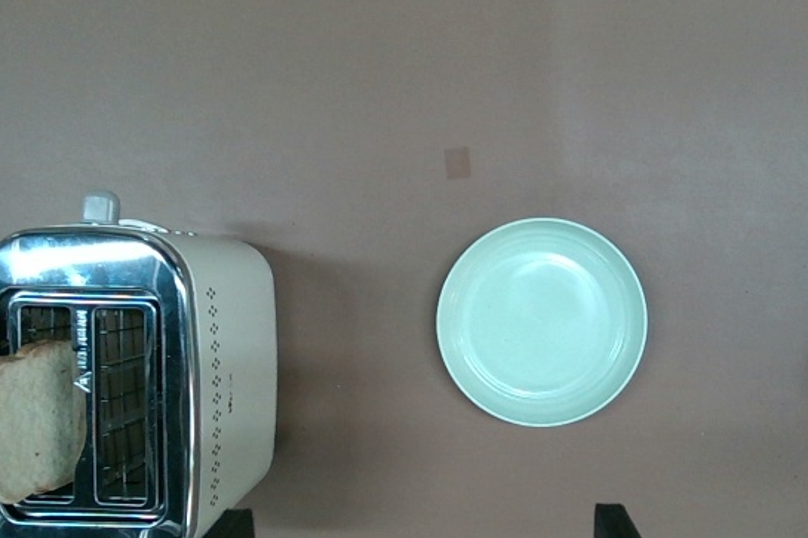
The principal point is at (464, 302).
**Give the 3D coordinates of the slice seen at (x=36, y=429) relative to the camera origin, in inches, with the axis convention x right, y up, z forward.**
(-11.4, -3.4, 15.2)

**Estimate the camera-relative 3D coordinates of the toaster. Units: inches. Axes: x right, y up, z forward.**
(-8.0, -0.2, 15.3)

